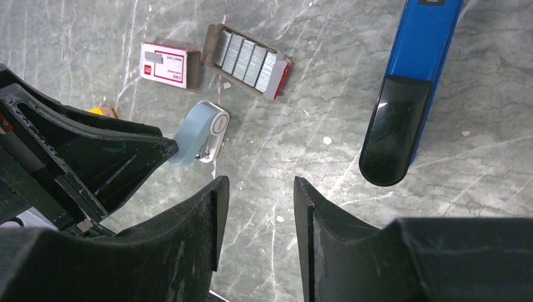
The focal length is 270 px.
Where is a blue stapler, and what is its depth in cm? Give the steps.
Pixel: (428, 21)
Edge pixels: (383, 81), (432, 96)
Apparent size = √((432 − 383)² + (96 − 81)²) = 51 px
True size ≈ 2.7 cm
Depth = focal length × true size ÷ apparent size = 270 × 2.7 ÷ 51 = 14.3 cm
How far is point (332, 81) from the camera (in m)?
0.22
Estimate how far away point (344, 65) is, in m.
0.21
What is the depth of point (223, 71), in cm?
26.1
